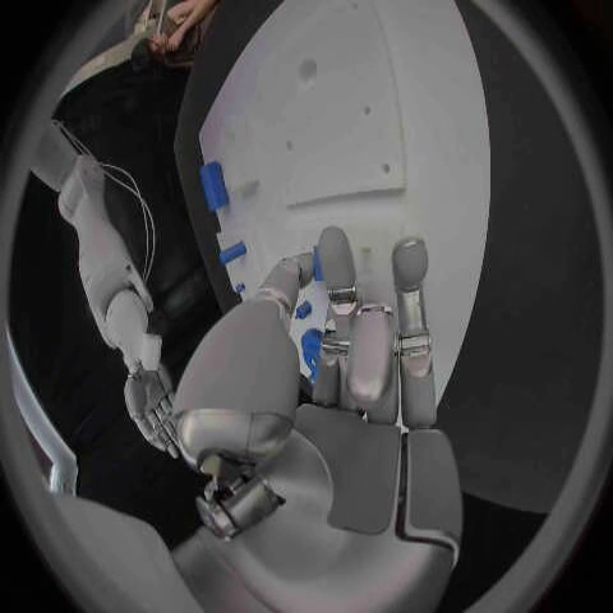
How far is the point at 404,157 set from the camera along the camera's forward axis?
8.0cm

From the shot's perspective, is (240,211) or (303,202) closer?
(303,202)

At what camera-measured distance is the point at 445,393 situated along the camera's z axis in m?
0.121

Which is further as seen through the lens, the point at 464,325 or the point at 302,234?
the point at 302,234

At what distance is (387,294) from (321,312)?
0.284ft

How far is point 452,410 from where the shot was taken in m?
0.121

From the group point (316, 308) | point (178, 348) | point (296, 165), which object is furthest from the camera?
point (178, 348)

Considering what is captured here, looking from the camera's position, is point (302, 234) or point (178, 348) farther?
point (178, 348)

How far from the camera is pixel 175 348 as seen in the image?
114.9cm

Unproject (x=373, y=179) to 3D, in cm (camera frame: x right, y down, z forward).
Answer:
(4.0, -6.2, 9.1)

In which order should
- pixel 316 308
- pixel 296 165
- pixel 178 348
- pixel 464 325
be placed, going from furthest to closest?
1. pixel 178 348
2. pixel 316 308
3. pixel 296 165
4. pixel 464 325

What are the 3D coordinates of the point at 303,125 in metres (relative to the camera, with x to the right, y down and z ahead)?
(-0.004, -0.109, 0.103)

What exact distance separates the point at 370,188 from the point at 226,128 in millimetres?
182

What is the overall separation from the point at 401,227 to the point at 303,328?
166 mm

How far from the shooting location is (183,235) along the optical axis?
3.189ft

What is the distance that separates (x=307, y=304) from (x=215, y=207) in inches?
7.18

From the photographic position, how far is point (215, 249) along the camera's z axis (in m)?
0.393

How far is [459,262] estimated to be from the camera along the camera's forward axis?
81mm

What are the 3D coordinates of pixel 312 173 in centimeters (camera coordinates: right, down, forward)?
(0.3, -8.2, 11.8)

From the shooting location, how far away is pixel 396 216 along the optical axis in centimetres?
9.8

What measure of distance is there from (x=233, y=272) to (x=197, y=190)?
0.225 metres

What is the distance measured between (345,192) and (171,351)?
1581 mm

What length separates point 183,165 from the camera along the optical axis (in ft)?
1.169
